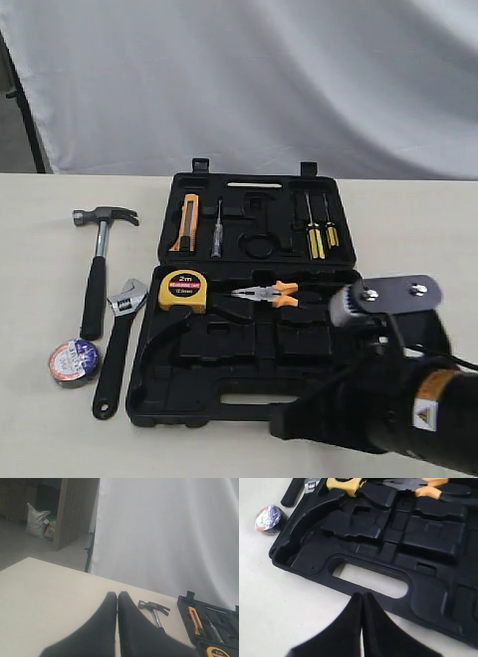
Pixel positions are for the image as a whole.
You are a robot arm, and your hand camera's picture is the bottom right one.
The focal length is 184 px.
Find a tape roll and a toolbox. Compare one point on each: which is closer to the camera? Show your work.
Tape roll: at (269, 519), depth ~ 30.6 cm
Toolbox: at (426, 534), depth ~ 21.0 cm
Comparison: 21.0 < 30.6
Closer to the camera: toolbox
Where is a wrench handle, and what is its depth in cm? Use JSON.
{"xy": [293, 493], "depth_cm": 33.4}
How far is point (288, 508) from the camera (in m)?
0.333
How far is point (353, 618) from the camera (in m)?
0.083
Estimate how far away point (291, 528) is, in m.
0.268
